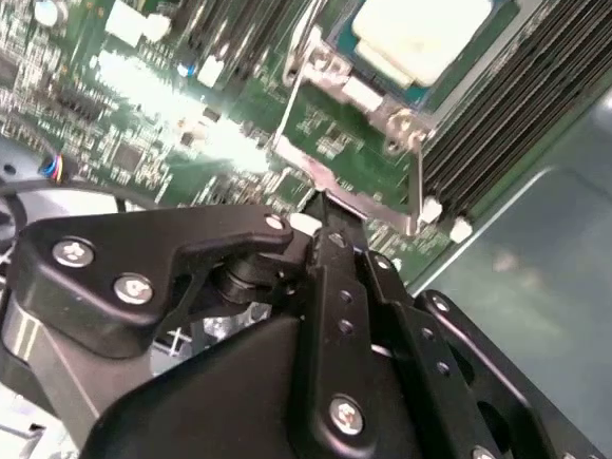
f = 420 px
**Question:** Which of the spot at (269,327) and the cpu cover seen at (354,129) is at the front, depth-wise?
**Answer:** The spot at (269,327).

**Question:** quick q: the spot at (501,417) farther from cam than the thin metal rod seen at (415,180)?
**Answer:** No.

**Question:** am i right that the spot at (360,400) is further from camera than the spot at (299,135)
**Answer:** No.

